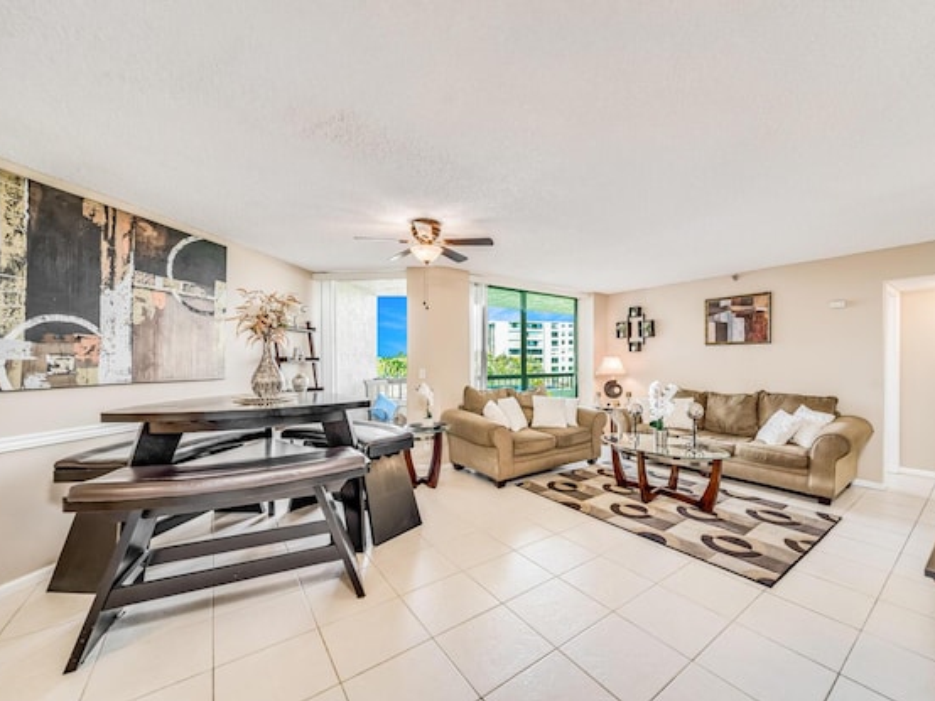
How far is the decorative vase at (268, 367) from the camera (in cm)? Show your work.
Opposite edges: (263, 343), (269, 401)
Real size ≈ 35.2 cm
Apparent size = √((269 - 263)² + (401 - 343)²) = 58 px
Focal length ≈ 390 px
Depth = focal length · real size / apparent size = 390 · 35.2 / 58 = 236.7 cm
